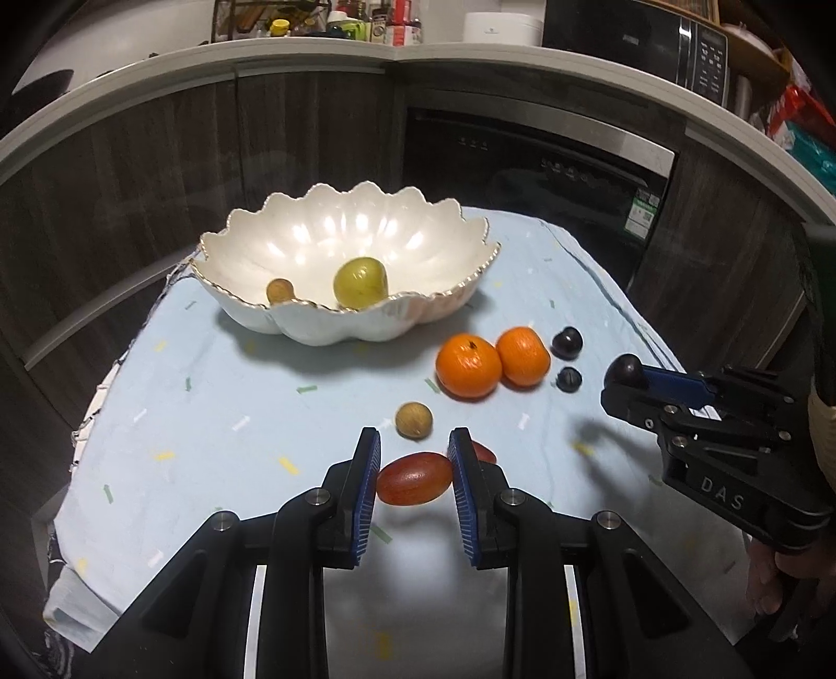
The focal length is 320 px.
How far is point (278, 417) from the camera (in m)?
0.200
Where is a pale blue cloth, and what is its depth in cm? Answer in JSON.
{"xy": [204, 423], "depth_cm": 18.7}
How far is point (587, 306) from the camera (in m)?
0.319
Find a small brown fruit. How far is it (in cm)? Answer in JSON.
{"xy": [413, 418], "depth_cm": 18.8}
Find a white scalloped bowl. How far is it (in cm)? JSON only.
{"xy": [433, 253], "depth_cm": 34.7}
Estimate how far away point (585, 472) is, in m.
0.180
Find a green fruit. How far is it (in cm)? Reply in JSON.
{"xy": [361, 283], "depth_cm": 24.4}
